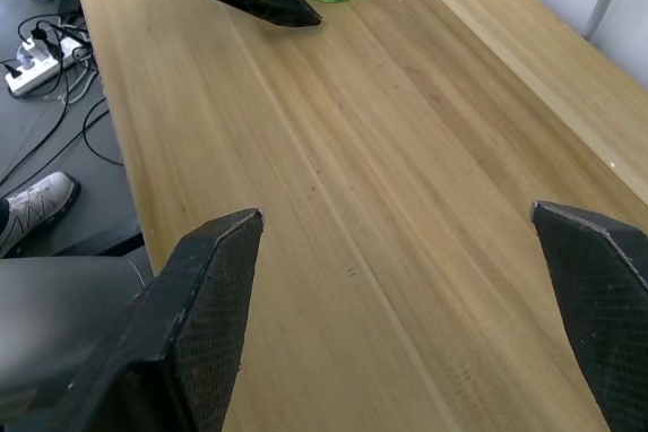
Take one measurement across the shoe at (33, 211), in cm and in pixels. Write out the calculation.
Actual span ~ 8.2 cm
Opposite edges: (20, 192), (43, 224)
Span in the image = sqrt((43 - 20)**2 + (224 - 192)**2) = 39 px
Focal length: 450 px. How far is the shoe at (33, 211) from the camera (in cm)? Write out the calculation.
Depth = focal length * actual span / span in the image = 450 * 8.2 / 39 = 94.6 cm
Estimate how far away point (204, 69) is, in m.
0.328
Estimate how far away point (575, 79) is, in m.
0.289
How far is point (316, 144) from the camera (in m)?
0.279
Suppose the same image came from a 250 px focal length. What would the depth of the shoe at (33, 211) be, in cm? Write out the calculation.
Depth = focal length * actual span / span in the image = 250 * 8.2 / 39 = 52.6 cm
